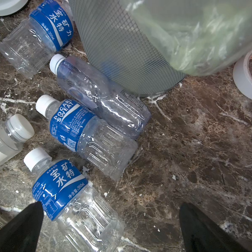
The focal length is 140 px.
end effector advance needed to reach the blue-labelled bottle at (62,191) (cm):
6
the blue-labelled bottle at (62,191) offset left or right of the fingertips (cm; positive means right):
-6
